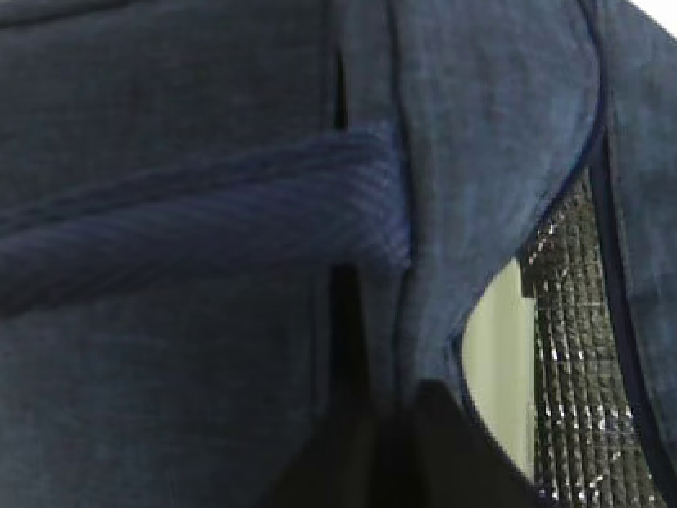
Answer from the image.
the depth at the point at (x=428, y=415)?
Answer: I'd say 10.4cm.
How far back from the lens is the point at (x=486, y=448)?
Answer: Around 9.6cm.
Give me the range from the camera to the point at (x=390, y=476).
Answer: The depth is 10.2cm.
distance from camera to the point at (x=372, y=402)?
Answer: About 10.8cm from the camera.
